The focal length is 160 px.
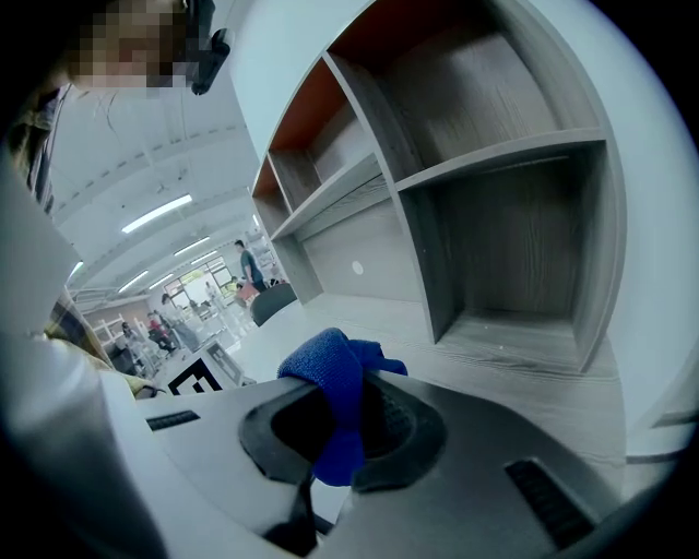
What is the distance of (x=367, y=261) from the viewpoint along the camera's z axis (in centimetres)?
51.2

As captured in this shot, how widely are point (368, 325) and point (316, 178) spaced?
18.56 inches

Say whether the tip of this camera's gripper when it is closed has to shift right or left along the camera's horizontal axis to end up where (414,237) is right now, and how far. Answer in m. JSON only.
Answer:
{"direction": "right", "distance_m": 0.100}

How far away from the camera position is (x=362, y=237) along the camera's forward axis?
0.477 metres

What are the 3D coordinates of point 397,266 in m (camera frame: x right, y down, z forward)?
(0.130, -0.041, 0.436)

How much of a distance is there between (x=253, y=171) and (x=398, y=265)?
148.67 inches

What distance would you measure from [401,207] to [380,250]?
0.809 ft

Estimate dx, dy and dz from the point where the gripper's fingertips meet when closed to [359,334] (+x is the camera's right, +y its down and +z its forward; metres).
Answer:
(0.034, 0.080, 0.295)

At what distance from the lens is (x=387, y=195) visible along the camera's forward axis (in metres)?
0.338

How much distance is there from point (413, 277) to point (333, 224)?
30.9 centimetres

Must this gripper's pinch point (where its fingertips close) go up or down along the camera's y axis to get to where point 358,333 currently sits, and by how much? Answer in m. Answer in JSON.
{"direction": "down", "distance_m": 0.079}

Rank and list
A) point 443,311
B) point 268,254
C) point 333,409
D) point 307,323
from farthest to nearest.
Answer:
1. point 268,254
2. point 307,323
3. point 443,311
4. point 333,409

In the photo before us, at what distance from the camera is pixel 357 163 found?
216 mm

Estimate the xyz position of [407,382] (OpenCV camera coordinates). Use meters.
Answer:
(0.032, 0.054, 0.078)

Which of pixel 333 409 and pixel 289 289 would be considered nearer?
pixel 333 409

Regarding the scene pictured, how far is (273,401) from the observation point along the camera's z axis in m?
0.060

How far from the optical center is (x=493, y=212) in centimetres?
21.6

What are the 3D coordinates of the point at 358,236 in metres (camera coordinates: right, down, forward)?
(0.029, -0.137, 0.483)

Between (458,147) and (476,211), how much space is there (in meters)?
0.116

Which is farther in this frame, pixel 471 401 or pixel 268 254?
pixel 268 254

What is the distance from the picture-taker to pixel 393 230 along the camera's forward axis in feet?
1.273

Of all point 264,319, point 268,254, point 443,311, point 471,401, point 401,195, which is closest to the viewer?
point 471,401

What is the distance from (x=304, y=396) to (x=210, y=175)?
362.2 cm

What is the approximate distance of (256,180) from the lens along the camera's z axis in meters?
0.507

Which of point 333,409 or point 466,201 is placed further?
point 466,201

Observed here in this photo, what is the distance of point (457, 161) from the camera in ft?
0.432

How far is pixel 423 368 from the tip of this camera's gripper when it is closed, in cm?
21.1
